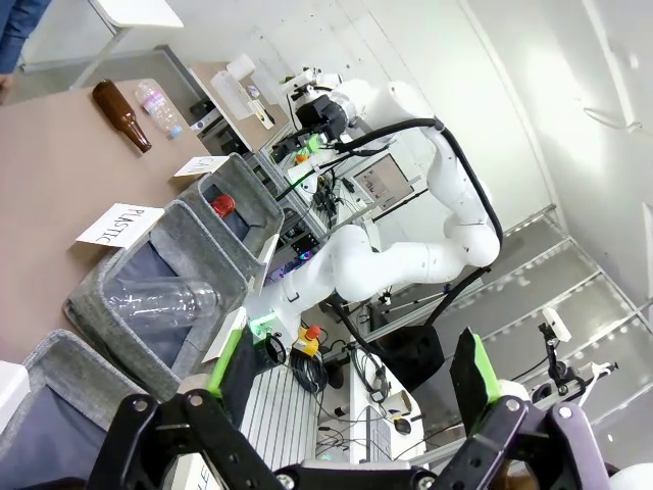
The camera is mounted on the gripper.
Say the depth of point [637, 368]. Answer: About 1.91m
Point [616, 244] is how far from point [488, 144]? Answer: About 1.53m
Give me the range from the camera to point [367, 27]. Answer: About 2.80m
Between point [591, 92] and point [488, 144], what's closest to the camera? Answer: Point [591, 92]
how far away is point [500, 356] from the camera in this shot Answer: About 2.77m
